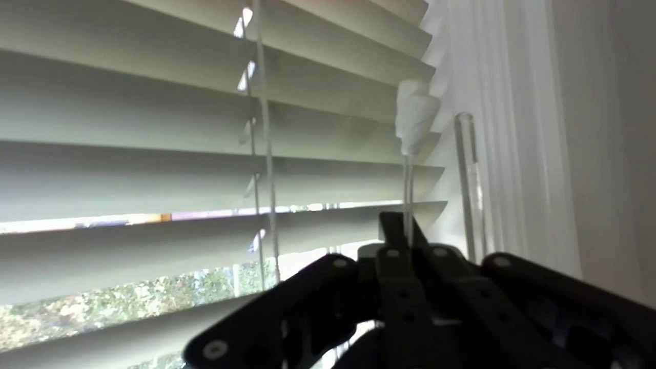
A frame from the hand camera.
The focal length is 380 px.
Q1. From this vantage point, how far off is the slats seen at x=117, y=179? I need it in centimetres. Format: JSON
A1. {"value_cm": 10.4}

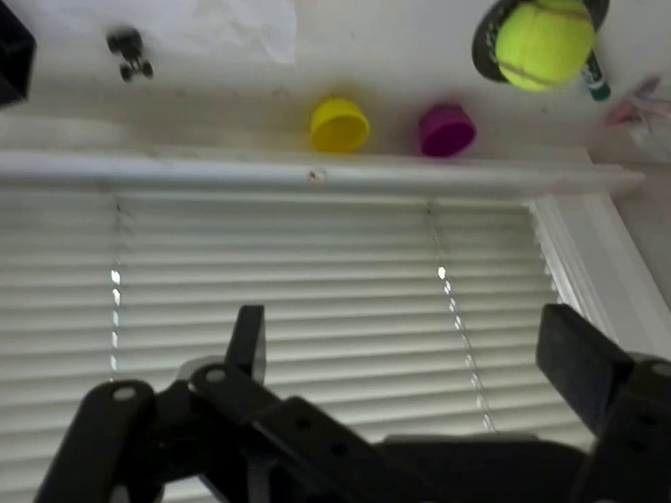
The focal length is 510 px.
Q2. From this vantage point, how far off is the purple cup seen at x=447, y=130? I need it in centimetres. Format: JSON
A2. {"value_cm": 55.2}

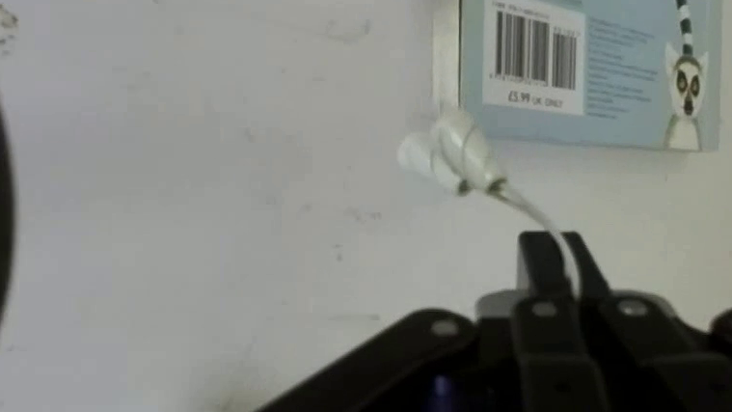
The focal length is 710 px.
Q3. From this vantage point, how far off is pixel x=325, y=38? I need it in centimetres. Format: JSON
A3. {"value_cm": 19.9}

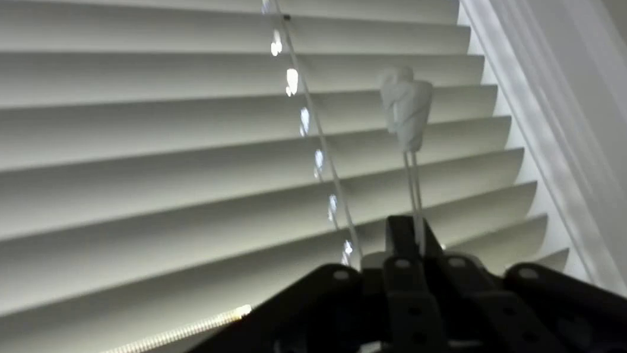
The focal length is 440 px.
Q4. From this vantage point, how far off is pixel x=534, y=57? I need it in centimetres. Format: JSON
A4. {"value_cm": 25.4}

